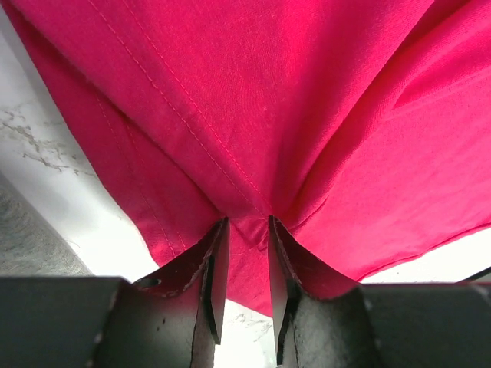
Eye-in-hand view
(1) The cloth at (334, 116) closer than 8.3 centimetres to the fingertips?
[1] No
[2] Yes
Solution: [2] Yes
